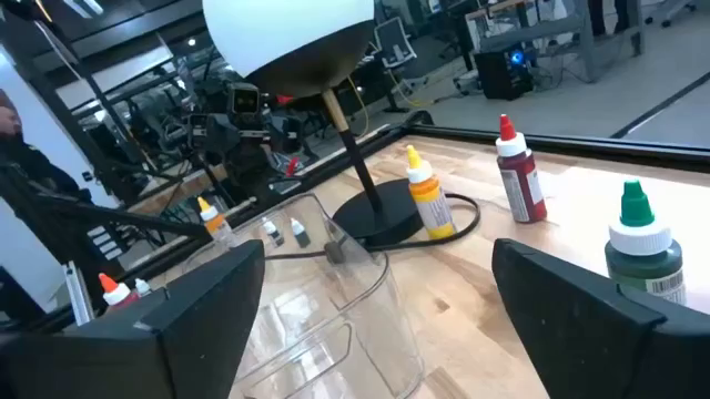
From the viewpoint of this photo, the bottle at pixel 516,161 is 35.7 centimetres away.
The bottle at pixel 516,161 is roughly 3.2 centimetres across.
